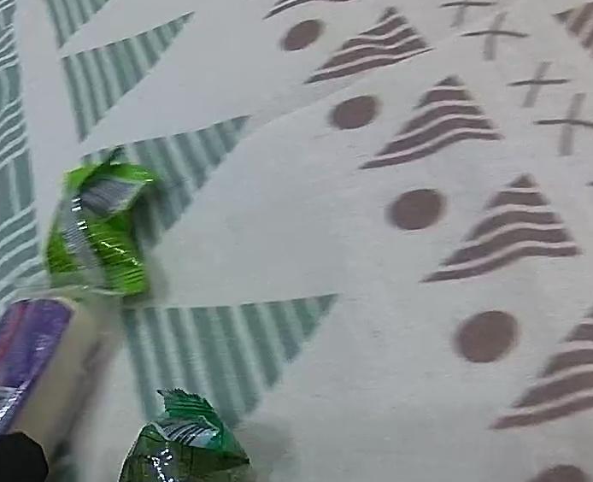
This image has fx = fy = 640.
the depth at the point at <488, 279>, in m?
0.172 m
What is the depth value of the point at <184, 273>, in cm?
21.4 cm
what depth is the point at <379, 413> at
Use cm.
16.5 cm
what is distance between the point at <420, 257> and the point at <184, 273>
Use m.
0.080 m
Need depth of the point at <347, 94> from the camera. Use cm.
22.3 cm
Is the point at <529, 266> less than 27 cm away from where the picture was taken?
yes
